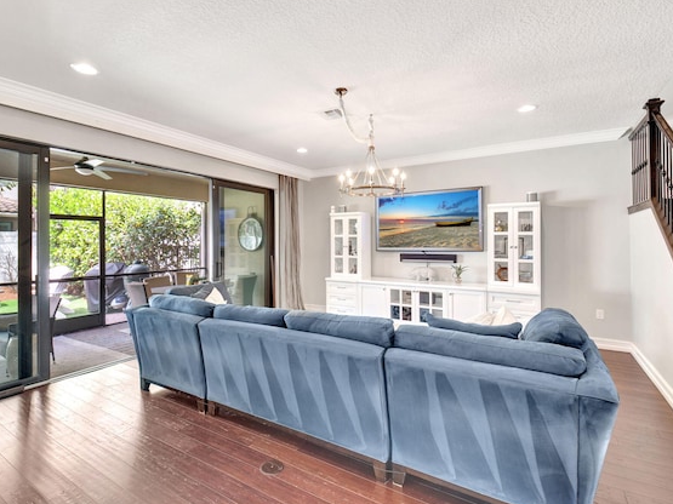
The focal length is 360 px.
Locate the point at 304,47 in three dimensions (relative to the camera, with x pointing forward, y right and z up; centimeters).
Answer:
(241, -21, 136)

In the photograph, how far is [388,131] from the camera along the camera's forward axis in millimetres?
4267

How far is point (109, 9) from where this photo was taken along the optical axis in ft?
6.52

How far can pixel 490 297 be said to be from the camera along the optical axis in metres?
4.64

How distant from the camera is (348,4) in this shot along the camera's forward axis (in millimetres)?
1976

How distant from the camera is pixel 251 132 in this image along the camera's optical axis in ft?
13.9

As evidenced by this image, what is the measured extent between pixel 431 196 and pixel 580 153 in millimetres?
1876

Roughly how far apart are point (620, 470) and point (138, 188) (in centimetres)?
659

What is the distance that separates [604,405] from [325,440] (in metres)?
1.46

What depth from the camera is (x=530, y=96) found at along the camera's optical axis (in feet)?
10.9

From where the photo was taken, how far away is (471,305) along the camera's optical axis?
4734 millimetres

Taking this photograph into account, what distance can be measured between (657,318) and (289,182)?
510 centimetres

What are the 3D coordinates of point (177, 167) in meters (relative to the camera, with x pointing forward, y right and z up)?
(4.48, -2.00, 1.06)

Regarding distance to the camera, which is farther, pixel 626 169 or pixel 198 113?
pixel 626 169

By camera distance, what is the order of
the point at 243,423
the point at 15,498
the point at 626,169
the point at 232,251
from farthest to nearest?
the point at 232,251, the point at 626,169, the point at 243,423, the point at 15,498

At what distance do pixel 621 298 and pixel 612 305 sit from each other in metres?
0.12

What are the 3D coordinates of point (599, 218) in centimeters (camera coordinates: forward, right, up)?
(450, 320, 41)

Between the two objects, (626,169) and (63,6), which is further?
(626,169)

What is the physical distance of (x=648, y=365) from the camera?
3681 millimetres

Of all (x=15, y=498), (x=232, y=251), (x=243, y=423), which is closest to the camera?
(x=15, y=498)

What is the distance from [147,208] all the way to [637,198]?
7359 millimetres

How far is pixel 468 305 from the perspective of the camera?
475 centimetres

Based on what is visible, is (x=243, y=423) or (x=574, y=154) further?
(x=574, y=154)
